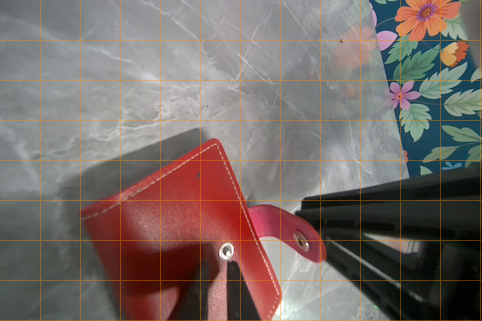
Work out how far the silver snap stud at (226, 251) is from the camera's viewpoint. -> 10.2 cm
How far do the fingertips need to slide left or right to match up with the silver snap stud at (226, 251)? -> Right by 0.4 cm
